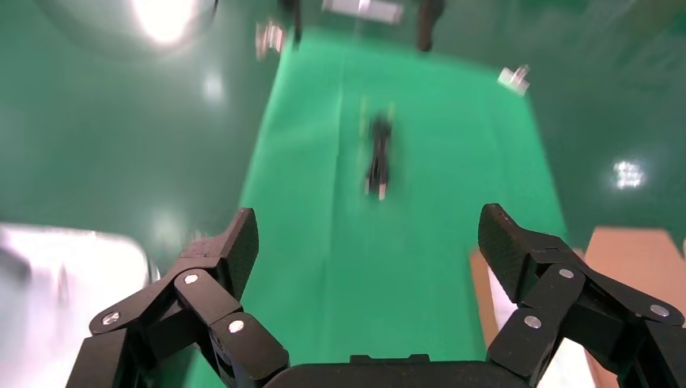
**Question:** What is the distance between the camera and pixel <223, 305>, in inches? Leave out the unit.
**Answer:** 3.5

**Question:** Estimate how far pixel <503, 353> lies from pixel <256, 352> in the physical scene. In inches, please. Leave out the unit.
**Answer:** 2.0

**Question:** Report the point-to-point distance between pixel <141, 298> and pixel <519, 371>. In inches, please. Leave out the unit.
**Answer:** 3.7

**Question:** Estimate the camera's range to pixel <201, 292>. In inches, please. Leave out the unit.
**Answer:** 3.7

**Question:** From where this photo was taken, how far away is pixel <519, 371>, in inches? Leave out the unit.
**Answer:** 2.7

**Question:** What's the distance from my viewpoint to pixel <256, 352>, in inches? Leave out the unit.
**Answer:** 2.9

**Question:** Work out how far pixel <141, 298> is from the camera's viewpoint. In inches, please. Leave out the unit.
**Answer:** 3.7

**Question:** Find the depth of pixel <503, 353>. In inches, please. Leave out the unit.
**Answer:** 2.8

